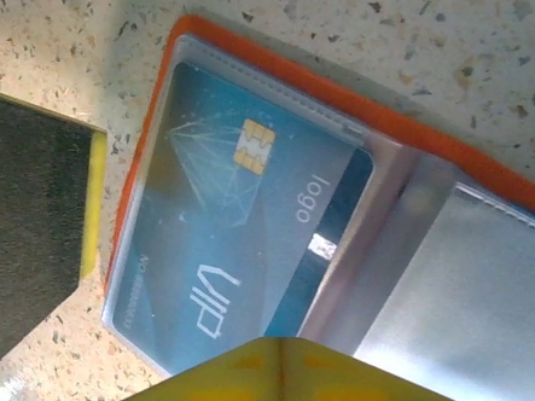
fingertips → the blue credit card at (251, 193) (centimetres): 4.4
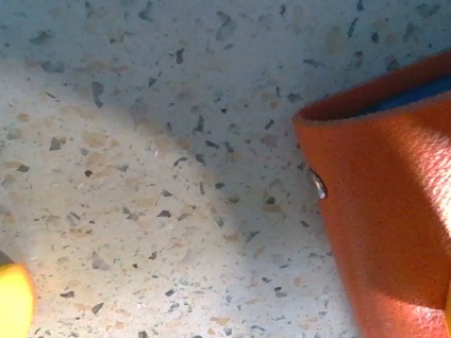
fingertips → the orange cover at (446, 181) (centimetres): 5.0
